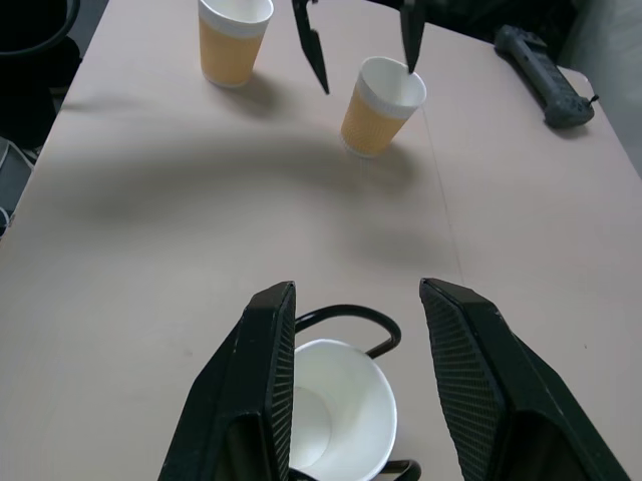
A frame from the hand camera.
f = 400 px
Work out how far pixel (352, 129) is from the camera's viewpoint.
About 41.3 centimeters.
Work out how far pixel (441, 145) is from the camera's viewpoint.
About 47.8 centimeters.
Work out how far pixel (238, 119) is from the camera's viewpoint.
About 39.8 centimeters.
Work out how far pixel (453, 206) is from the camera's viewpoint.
About 43.6 centimeters.
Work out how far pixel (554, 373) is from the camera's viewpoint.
About 6.5 centimeters.
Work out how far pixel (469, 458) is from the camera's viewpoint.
About 7.3 centimeters.
